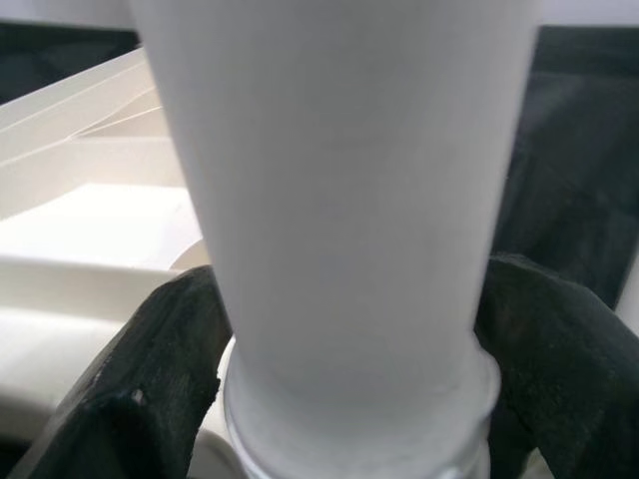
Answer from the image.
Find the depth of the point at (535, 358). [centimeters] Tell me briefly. Estimated at 6.5 cm.
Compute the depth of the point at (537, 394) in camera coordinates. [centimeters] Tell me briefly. Looks like 6.4 cm.
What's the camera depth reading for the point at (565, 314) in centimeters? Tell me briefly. 6.2 cm or so.
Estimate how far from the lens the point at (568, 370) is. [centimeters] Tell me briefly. 6.0 cm, roughly.
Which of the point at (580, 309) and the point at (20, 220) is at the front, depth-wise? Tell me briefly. The nearer one is the point at (580, 309).
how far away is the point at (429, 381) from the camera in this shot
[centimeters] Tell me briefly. That's 6.3 cm.
